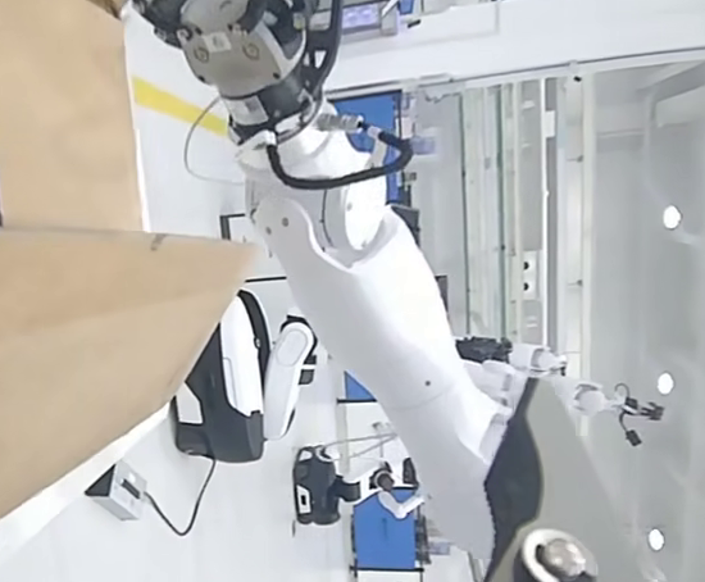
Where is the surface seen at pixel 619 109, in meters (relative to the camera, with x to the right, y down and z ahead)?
(2.985, -2.043, 7.852)

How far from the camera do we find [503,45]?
6899 mm

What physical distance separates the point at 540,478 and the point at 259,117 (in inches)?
13.94

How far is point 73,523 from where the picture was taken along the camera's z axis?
5.193 ft

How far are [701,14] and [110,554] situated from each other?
718.0 cm

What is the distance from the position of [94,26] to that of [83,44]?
18 millimetres

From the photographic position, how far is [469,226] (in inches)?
327.45

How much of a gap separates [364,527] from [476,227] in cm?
397.2

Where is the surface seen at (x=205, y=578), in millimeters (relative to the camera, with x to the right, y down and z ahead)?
(-642, 1311, 2615)

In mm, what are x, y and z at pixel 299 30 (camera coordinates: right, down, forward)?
(-31, -151, 370)

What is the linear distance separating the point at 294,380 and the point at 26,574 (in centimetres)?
129.5

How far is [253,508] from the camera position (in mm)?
3482

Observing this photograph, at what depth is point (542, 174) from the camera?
8123 mm

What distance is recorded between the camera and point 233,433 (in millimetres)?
2314

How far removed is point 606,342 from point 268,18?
8352 mm

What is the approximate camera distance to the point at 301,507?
474.2 cm

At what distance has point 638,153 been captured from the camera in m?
7.911

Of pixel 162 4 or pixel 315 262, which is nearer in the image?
pixel 162 4

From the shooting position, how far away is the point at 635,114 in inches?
309.60

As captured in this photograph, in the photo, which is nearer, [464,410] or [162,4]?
[162,4]
